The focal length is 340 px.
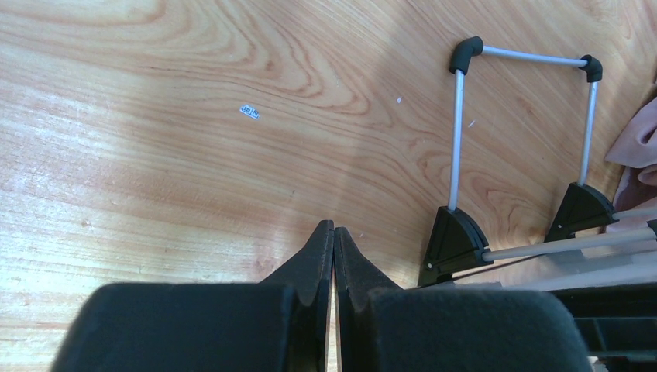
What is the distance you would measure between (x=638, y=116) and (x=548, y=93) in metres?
0.158

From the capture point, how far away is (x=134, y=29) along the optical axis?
117 millimetres

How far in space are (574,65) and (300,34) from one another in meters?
0.229

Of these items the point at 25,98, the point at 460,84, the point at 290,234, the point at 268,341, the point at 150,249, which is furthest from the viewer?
the point at 460,84

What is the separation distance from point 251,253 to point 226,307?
0.437 feet

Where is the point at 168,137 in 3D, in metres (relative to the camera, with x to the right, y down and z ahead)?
(-0.065, -0.020, 0.131)

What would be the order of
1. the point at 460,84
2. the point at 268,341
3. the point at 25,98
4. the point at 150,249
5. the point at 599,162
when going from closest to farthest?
1. the point at 268,341
2. the point at 25,98
3. the point at 150,249
4. the point at 460,84
5. the point at 599,162

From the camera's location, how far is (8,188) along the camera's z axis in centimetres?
11.1

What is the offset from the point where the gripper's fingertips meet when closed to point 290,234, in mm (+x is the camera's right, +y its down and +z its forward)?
(-21, 4, 21)

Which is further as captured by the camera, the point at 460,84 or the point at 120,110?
the point at 460,84

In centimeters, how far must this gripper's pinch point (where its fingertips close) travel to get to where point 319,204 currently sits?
2.7

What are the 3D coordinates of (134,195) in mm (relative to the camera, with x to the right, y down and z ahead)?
(-78, 2, 130)

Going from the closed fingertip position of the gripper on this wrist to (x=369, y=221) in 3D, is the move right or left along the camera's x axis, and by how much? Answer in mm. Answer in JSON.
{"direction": "right", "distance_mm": 21}

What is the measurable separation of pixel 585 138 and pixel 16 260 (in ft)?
1.251

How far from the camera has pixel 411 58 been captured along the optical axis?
0.180m

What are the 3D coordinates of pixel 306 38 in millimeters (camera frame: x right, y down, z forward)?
(-12, -67, 148)

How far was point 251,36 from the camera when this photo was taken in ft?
0.448

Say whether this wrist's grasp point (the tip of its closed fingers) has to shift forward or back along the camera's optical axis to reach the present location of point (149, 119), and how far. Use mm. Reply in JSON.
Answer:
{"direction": "back", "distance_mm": 23}

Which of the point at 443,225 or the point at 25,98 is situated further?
the point at 443,225

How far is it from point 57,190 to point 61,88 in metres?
0.035

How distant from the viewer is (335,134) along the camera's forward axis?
16.8 centimetres

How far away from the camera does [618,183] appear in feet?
1.169

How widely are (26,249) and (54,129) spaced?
4.4 centimetres

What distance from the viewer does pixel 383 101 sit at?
177mm

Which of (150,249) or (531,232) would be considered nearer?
(150,249)

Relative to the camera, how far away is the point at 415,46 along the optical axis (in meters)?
0.179

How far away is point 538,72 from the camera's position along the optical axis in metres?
0.238
